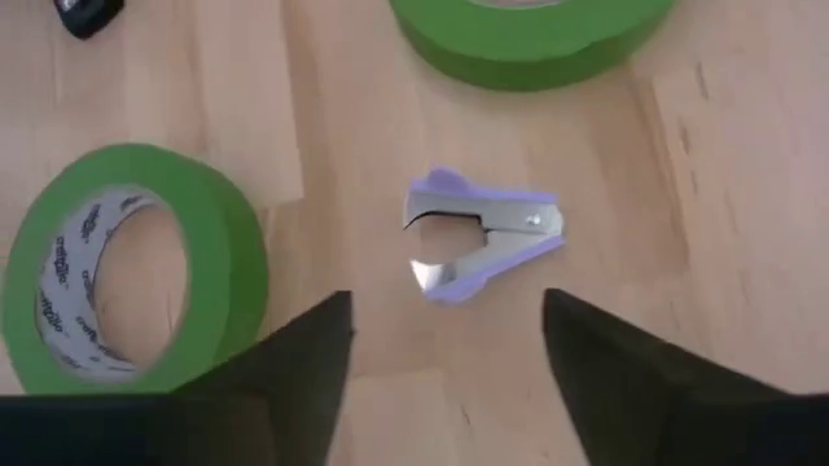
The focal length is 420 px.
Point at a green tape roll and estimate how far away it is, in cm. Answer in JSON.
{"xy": [536, 47], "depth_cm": 14.4}
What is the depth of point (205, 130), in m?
0.202
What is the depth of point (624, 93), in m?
0.157
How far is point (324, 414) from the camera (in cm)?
8.2
